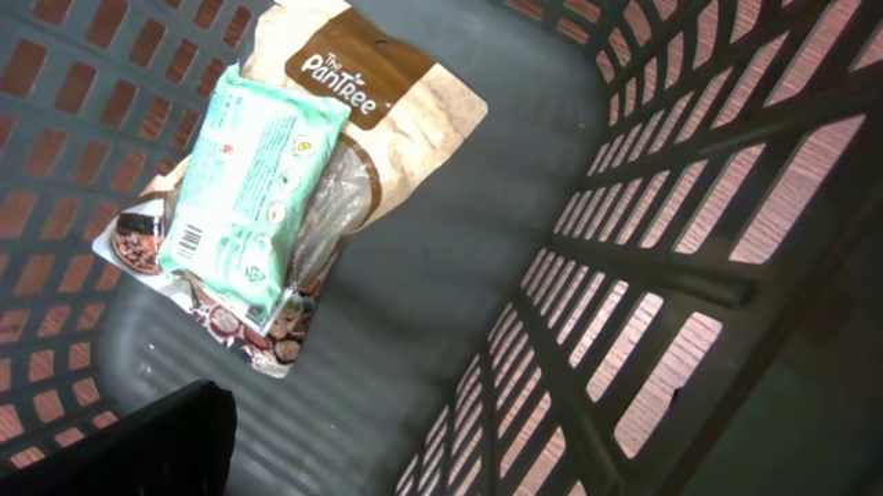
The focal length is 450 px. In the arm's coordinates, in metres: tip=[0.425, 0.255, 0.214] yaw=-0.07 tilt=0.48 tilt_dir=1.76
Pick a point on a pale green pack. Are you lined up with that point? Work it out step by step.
Pale green pack: pixel (271, 126)
Where the gripper would land: (482, 304)
Error right in the picture ≈ -0.110 m
Error up in the picture ≈ 0.100 m
Picture right, in the arm's axes = (cos(yaw), sin(yaw)) = (cos(-0.07), sin(-0.07)) = (0.998, -0.070)
Picture up, in the arm's axes = (-sin(yaw), cos(yaw)) = (0.070, 0.998)
Move = error right × picture right + error up × picture up = -0.110 × (0.998, -0.070) + 0.100 × (0.070, 0.998) = (-0.103, 0.107) m
Goal = tip + move = (0.425, 0.255) + (-0.103, 0.107) = (0.322, 0.362) m
Distance to move = √((-0.103)² + 0.107²) = 0.149 m
Lined up (within 0.02 m)? 0.149 ≥ 0.02, so no
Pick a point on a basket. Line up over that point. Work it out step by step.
Basket: pixel (639, 97)
Where the gripper would land: (482, 304)
Error right in the picture ≈ 0.089 m
Error up in the picture ≈ 0.121 m
Picture right, in the arm's axes = (cos(yaw), sin(yaw)) = (cos(-0.07), sin(-0.07)) = (0.998, -0.070)
Picture up, in the arm's axes = (-sin(yaw), cos(yaw)) = (0.070, 0.998)
Move = error right × picture right + error up × picture up = 0.089 × (0.998, -0.070) + 0.121 × (0.070, 0.998) = (0.097, 0.115) m
Goal = tip + move = (0.425, 0.255) + (0.097, 0.115) = (0.522, 0.370) m
Distance to move = √(0.097² + 0.115²) = 0.150 m
Lined up before the move (within 0.02 m)? 0.150 ≥ 0.02, so no
